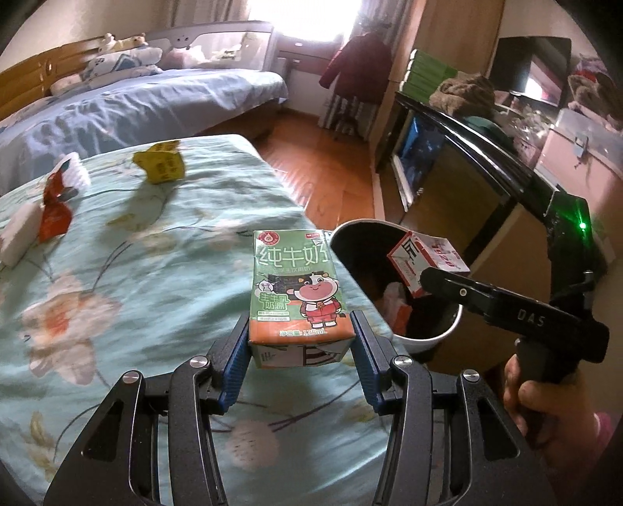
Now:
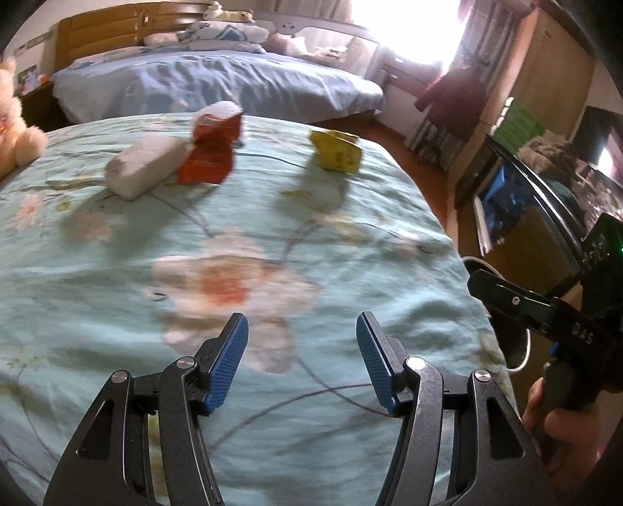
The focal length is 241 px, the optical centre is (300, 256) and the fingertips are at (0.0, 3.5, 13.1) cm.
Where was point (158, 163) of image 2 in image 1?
[23, 231]
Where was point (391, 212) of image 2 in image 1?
[220, 204]
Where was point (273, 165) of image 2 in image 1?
[110, 198]
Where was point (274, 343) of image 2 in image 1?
[83, 360]
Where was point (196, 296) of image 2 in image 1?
[43, 332]
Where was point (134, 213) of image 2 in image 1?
[15, 278]
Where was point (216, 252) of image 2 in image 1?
[54, 294]
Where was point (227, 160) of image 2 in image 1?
[66, 211]
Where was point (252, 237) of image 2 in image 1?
[75, 274]
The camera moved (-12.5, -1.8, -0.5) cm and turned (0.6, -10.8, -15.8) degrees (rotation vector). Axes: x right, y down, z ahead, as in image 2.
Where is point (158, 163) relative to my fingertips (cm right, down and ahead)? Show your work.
In image 1: (23, 231)
Lens distortion: too large to triangulate
Estimated depth ~ 17.7 cm
Right of the camera ~ -12.7 cm
Down from the camera ~ -8.3 cm
Offset = (right, down, depth) - fingertips = (-12.7, -8.3, 17.7) - (0.0, 3.5, 13.1) = (-12.7, -11.8, 4.6) cm
If I closed now, would that point be between the fingertips? no
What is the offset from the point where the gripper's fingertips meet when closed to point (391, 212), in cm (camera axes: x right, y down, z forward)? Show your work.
In image 1: (220, 204)
Lens distortion: too large to triangulate
Estimated depth ~ 25.5 cm
Right of the camera ~ 10.4 cm
Down from the camera ~ -4.9 cm
Offset = (right, down, depth) - fingertips = (10.4, -4.9, 25.5) - (0.0, 3.5, 13.1) = (10.4, -8.4, 12.4) cm
If I closed now, would that point be between the fingertips? no
